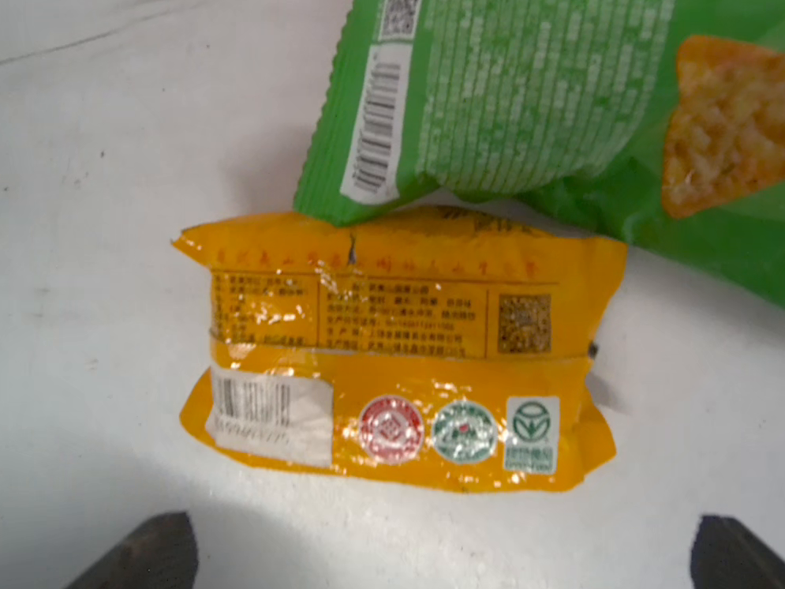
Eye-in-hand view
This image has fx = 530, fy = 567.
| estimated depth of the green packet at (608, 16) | 9.4 cm |
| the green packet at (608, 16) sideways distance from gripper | 2.7 cm to the right |
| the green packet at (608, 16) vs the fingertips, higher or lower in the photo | higher |
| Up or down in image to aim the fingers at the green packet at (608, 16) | up |
